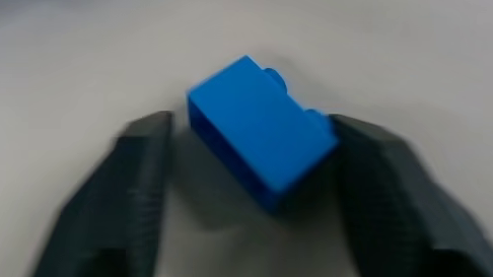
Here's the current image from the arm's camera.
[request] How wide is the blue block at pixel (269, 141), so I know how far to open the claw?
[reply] 2.3cm.
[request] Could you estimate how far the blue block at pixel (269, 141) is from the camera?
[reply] 9.1cm.
